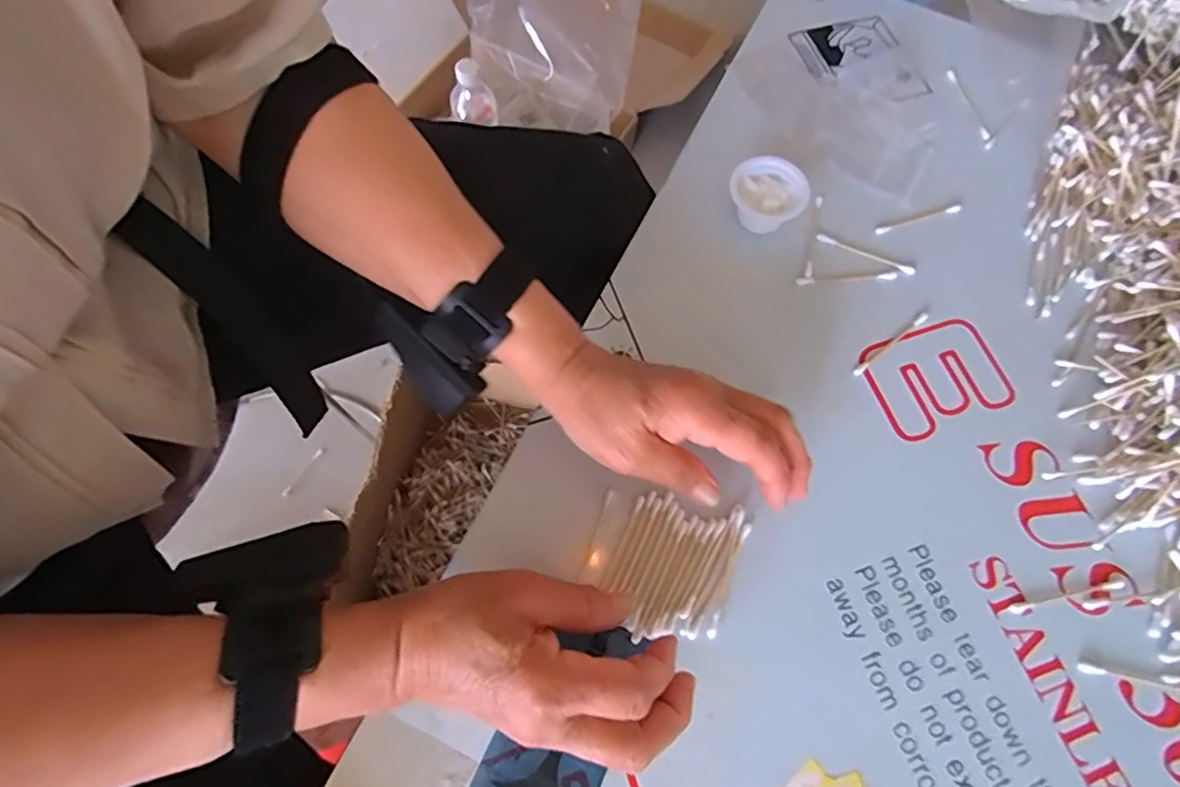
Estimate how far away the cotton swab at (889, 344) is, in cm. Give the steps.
Endpoints: (852, 373), (928, 310)
Actual span ≈ 6.7 cm
Span in pixels = sqrt((928 - 852)^2 + (373 - 310)^2) = 99 px
Focal length ≈ 620 px
Distance from the camera = focal length * actual span / span in pixels = 620 * 6.7 / 99 = 42.0 cm
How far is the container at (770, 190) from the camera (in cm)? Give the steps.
Endpoints: (730, 195), (811, 195)
Actual span ≈ 5.8 cm
Span in pixels = 811 - 730 = 81 px
Distance from the camera = focal length * actual span / span in pixels = 620 * 5.8 / 81 = 44.4 cm
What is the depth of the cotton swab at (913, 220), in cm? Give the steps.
Endpoints: (874, 231), (962, 205)
Actual span ≈ 6.8 cm
Span in pixels = sqrt((962 - 874)^2 + (231 - 205)^2) = 92 px
Distance from the camera = focal length * actual span / span in pixels = 620 * 6.8 / 92 = 45.8 cm
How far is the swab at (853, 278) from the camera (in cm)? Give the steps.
Endpoints: (794, 280), (899, 275)
Actual span ≈ 7.4 cm
Span in pixels = sqrt((899 - 794)^2 + (280 - 275)^2) = 105 px
Distance from the camera = focal length * actual span / span in pixels = 620 * 7.4 / 105 = 43.7 cm
